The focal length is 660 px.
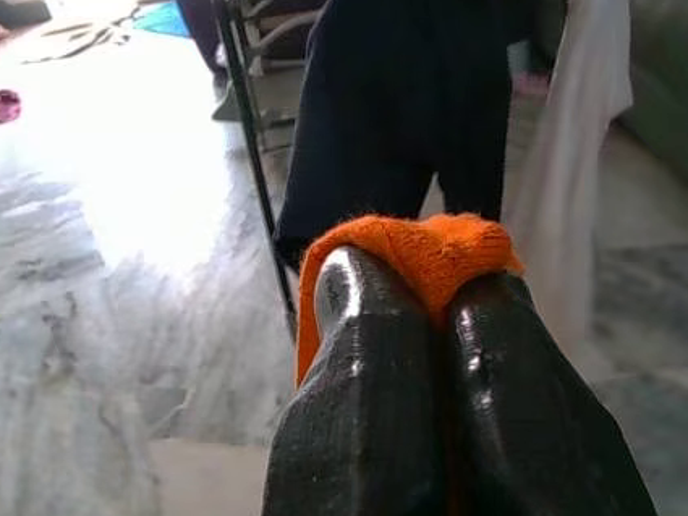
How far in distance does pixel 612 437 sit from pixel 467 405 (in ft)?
0.05

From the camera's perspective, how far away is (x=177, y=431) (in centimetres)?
102.1

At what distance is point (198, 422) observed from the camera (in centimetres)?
102.7

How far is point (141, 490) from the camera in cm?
95.0

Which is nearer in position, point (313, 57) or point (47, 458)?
point (313, 57)

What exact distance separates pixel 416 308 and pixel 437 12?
388mm

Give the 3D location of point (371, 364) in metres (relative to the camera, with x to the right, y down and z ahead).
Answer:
(0.003, 0.011, 0.065)

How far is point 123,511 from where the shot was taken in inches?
36.65

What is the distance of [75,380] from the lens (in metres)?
1.12

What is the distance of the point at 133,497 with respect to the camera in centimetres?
94.6

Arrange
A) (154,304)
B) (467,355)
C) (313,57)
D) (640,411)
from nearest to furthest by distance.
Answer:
(467,355), (313,57), (640,411), (154,304)

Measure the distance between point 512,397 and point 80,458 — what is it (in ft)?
3.49

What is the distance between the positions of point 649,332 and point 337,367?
110.1 centimetres

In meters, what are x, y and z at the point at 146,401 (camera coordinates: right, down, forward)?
(-0.312, 0.228, 1.070)

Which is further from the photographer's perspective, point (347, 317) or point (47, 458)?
point (47, 458)

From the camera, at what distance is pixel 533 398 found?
6.2cm

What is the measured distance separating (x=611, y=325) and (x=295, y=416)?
1.09 m

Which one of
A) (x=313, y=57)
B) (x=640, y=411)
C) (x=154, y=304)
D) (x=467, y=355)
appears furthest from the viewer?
(x=154, y=304)

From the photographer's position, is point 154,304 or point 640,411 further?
point 154,304

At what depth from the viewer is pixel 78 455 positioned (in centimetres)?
100.7

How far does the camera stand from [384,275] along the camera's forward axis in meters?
0.08

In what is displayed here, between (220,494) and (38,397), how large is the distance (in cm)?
38.4

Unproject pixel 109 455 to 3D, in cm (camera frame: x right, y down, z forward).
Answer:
(-34.7, 29.2, 100.3)
